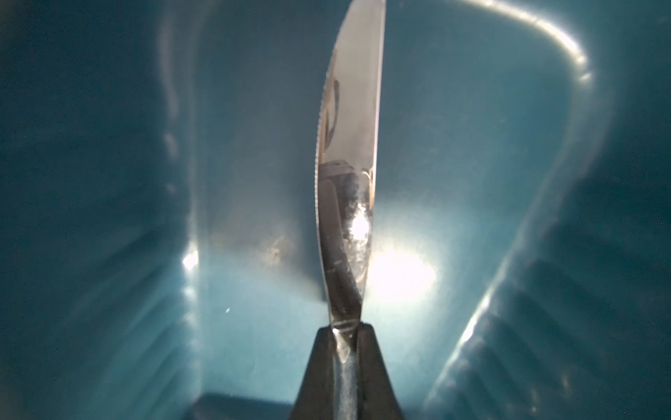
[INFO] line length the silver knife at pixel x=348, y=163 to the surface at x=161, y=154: 66 millimetres
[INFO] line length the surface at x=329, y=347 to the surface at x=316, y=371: 10 millimetres
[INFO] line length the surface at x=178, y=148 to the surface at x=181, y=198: 18 millimetres
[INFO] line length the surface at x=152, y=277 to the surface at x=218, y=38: 89 millimetres
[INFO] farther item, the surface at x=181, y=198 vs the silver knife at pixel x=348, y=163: The surface at x=181, y=198
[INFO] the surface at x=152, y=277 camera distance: 98 millimetres
